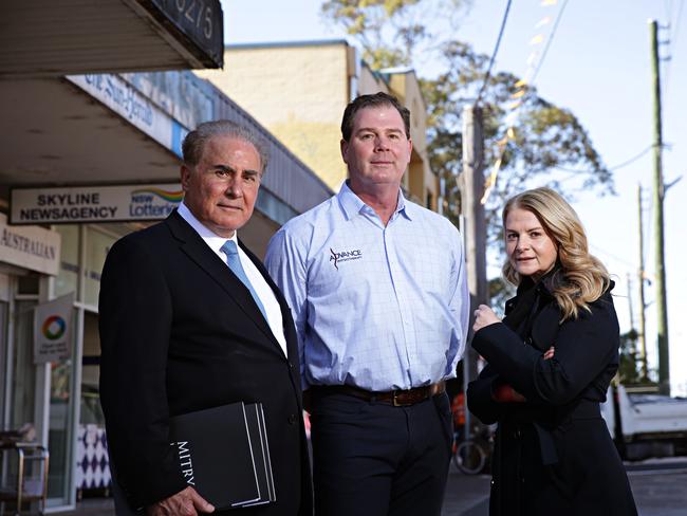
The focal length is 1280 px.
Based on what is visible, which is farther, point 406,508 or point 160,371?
point 406,508

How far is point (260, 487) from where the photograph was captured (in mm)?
3961

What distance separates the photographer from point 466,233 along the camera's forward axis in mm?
21781

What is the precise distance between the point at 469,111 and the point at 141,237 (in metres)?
18.4

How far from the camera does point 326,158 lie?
103 feet

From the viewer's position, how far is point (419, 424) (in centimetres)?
476

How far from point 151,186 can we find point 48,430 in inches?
150

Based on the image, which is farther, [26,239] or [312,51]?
[312,51]

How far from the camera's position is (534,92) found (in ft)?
129

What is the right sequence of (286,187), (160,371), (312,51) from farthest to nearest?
(312,51) → (286,187) → (160,371)

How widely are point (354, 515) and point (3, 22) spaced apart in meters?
5.03

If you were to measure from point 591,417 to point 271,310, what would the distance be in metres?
1.17

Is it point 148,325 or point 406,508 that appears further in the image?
point 406,508

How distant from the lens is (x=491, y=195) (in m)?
38.6

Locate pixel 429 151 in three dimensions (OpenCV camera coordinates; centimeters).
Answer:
(285, -351, 4216)

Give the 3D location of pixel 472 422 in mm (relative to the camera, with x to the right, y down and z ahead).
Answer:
(2244, 2849, 22109)

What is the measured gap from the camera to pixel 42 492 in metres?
12.1

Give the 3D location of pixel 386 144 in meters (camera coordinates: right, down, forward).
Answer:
(0.17, -0.44, 4.99)

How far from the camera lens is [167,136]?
39.7 feet

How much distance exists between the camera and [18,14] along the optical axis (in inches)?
321

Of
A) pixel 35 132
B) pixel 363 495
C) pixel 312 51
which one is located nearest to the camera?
pixel 363 495

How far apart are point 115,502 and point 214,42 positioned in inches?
213

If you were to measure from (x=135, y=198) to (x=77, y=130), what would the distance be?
6.03 ft
